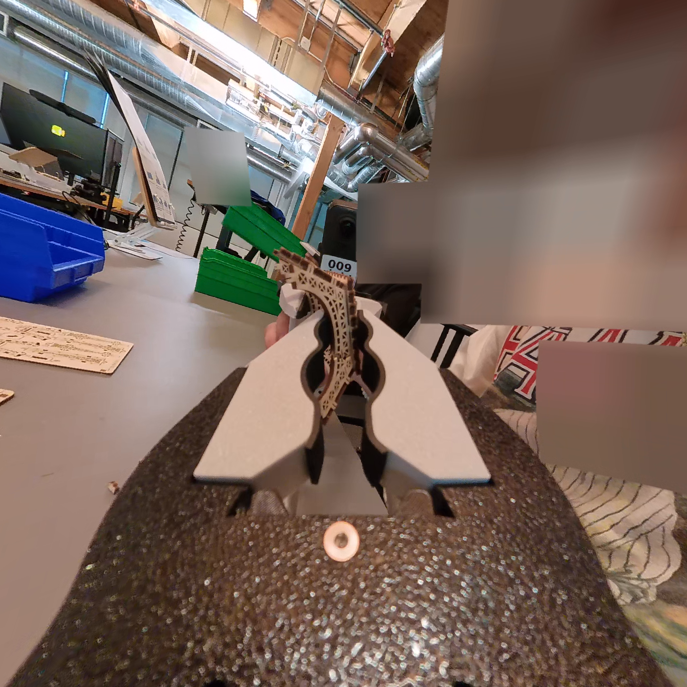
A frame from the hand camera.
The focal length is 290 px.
- Estimate the distance between the camera and the wooden part sheet at pixel (63,349).
- Roughly 30.2 cm.
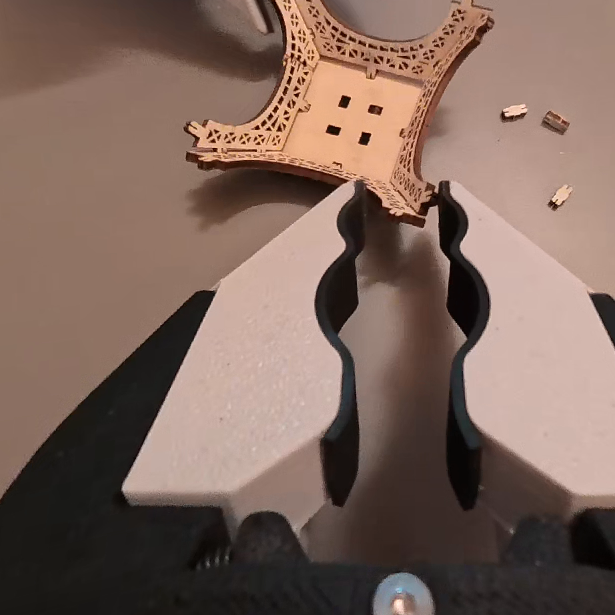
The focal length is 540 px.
- Estimate the distance between the camera and the spot at pixel (156,109).
- Roughly 18.7 cm.
